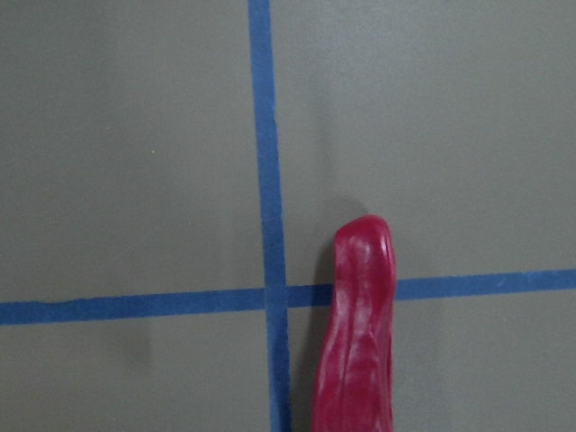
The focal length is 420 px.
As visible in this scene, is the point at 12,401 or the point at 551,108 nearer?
the point at 12,401

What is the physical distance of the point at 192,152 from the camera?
7.46 inches

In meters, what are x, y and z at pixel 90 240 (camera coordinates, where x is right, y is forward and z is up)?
(-0.087, 0.185, -0.011)

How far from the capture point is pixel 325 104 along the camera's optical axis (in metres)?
0.196

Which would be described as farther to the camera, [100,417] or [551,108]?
[551,108]

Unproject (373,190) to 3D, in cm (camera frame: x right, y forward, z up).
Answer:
(4.0, 19.8, 1.2)

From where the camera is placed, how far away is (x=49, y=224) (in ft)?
0.601

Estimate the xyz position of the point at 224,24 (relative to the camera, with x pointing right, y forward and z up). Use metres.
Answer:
(-0.029, 0.191, 0.087)

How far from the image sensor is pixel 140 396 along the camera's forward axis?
0.186m

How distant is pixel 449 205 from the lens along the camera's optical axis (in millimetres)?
202

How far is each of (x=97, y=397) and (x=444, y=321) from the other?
0.162 meters

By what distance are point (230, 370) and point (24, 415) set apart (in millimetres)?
90

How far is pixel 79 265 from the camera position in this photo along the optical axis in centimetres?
18.4

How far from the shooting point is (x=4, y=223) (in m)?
0.181

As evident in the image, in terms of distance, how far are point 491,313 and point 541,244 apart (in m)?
0.042

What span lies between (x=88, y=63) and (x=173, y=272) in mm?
99

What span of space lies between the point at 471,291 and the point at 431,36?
4.87 inches

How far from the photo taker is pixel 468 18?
0.203 m

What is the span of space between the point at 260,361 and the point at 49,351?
0.302 ft

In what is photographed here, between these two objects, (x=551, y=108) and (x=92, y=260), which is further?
(x=551, y=108)

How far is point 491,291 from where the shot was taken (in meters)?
0.203
